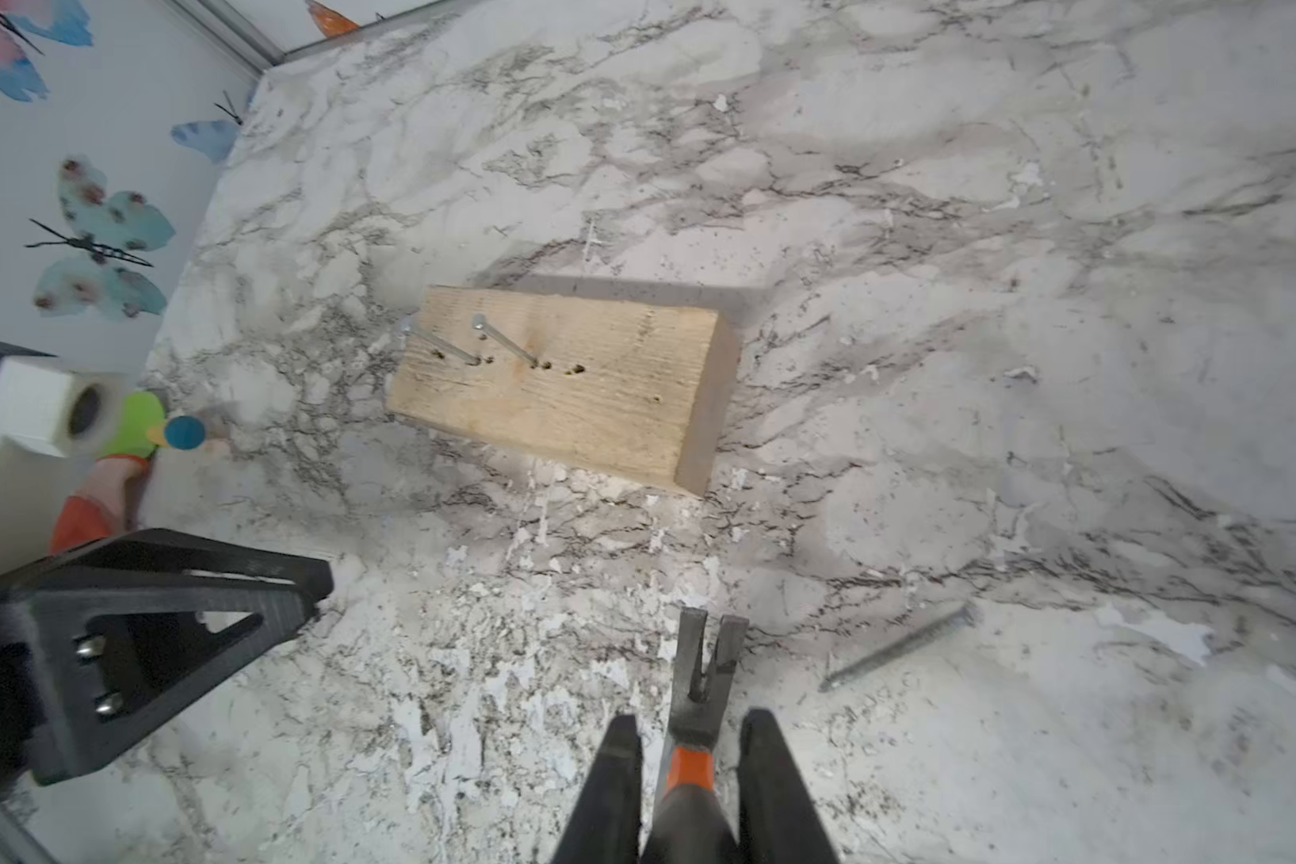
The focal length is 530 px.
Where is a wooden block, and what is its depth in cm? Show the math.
Pixel: (628, 418)
Opposite edges: (543, 456), (584, 299)
Apparent span = sqrt((584 - 543)^2 + (456 - 299)^2) = 162 px
Actual span: about 8.0 cm
Distance = focal length * actual span / apparent span = 530 * 8.0 / 162 = 26.2 cm
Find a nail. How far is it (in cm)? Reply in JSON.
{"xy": [522, 353], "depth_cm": 27.3}
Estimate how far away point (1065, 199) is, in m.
0.24
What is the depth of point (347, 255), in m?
0.45
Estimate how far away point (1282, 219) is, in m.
0.21
